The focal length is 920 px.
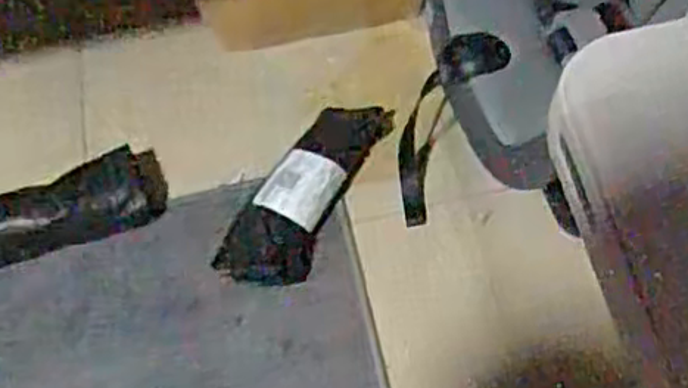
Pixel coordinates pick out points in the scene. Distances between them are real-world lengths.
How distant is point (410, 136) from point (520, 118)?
0.174 m

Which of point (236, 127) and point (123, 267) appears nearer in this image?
point (123, 267)

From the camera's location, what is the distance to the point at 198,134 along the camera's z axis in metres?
1.526

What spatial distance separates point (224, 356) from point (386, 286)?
24.8 cm

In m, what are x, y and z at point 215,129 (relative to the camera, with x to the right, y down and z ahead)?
(-0.195, -0.101, 1.520)

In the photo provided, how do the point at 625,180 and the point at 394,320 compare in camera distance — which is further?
the point at 394,320

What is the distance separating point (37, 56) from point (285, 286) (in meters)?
0.545

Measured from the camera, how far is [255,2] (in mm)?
1384

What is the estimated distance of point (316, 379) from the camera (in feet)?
3.767

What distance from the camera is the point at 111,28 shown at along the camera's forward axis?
1.432 metres

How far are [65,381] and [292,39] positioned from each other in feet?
1.896

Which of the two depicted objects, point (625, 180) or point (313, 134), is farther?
point (313, 134)

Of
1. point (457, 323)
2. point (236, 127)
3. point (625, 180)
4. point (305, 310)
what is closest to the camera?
point (625, 180)

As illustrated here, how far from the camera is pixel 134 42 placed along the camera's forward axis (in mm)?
1439

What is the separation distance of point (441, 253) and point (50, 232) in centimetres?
51.1

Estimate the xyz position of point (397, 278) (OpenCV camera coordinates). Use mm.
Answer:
(76, 119, 1307)

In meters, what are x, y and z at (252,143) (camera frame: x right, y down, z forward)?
(-0.139, -0.079, 1.518)

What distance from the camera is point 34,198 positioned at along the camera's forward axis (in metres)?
1.299

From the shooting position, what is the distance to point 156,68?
1.472m

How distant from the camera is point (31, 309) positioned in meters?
1.286

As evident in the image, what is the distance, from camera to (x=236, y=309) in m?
1.222

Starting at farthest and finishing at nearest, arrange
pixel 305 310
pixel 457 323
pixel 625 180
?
pixel 457 323, pixel 305 310, pixel 625 180

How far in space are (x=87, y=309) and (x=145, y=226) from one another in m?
0.128
